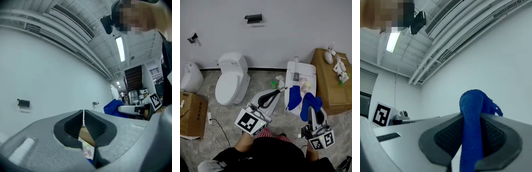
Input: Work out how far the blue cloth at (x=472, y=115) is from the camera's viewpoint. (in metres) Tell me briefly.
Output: Approximately 0.09 metres.
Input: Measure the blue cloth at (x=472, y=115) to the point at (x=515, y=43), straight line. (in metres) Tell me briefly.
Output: Somewhere around 1.32 metres.
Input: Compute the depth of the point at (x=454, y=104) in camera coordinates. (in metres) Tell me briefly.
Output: Roughly 1.53 metres.
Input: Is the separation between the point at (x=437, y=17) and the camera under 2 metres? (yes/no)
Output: yes
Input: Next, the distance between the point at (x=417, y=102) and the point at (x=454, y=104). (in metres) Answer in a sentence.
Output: It's about 1.86 metres.
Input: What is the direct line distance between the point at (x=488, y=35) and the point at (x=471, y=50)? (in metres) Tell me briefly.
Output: About 0.47 metres apart.
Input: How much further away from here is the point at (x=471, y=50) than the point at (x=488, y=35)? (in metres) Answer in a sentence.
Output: My estimate is 0.31 metres.
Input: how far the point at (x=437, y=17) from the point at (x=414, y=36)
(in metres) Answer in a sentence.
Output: The distance is about 0.83 metres.
